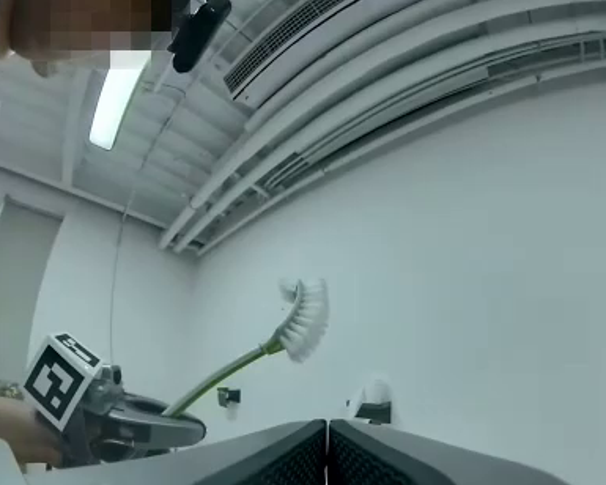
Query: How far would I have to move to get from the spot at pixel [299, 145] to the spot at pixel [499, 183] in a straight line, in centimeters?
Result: 109.4 centimeters
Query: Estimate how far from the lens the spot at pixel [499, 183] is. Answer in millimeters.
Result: 845 millimeters
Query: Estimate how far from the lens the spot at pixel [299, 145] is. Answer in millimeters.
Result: 1464 millimeters
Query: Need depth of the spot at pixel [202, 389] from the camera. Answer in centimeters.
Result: 22.3 centimeters
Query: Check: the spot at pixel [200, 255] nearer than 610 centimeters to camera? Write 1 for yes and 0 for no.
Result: 1
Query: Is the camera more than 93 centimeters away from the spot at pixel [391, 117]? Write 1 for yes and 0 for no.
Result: 1
